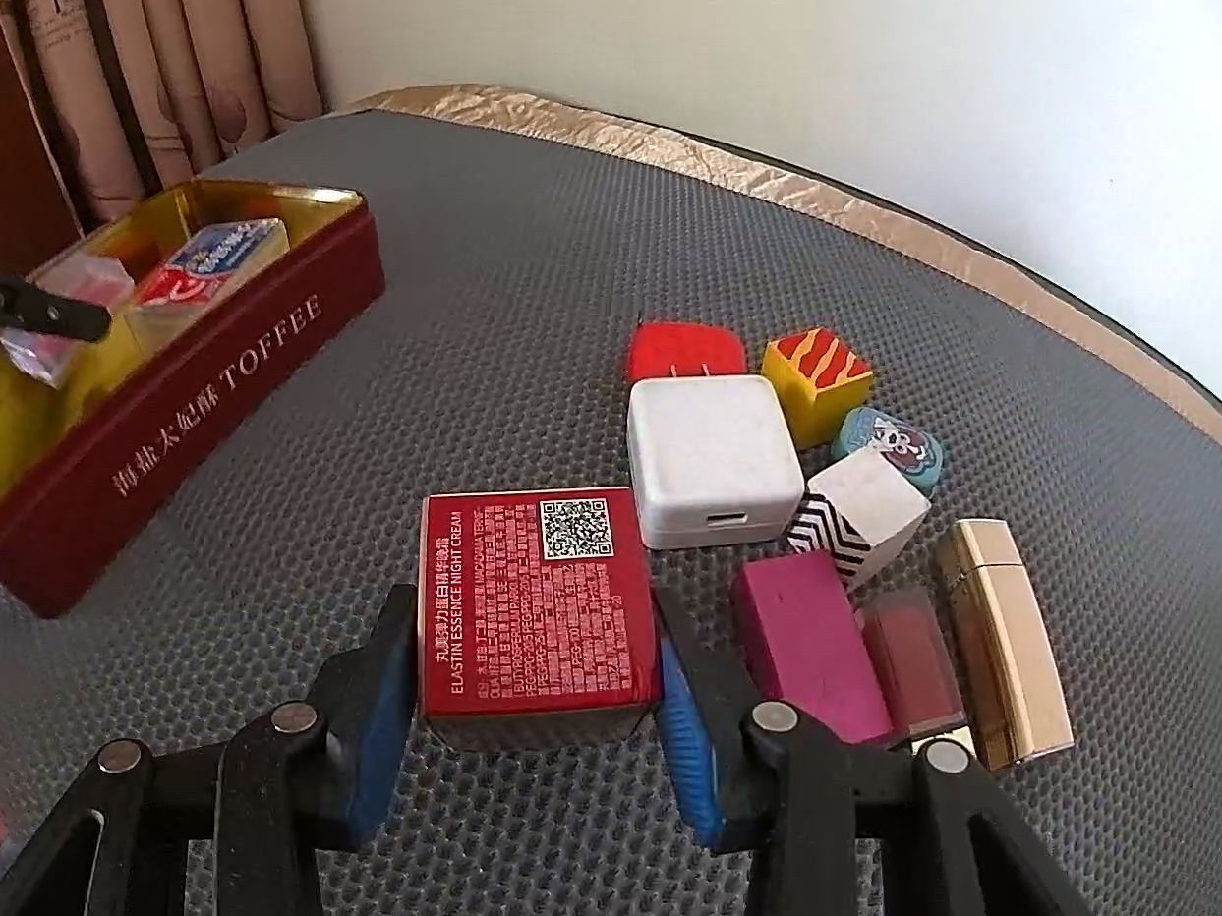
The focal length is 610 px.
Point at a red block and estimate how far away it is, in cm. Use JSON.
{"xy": [683, 350], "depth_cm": 23.8}
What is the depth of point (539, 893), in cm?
12.4
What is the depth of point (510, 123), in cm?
49.0
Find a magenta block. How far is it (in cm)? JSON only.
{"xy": [816, 655], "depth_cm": 15.0}
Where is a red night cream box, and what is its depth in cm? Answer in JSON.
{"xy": [541, 601], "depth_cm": 10.5}
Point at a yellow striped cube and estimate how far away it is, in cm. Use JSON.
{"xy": [816, 374], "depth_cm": 20.3}
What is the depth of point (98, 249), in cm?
29.1
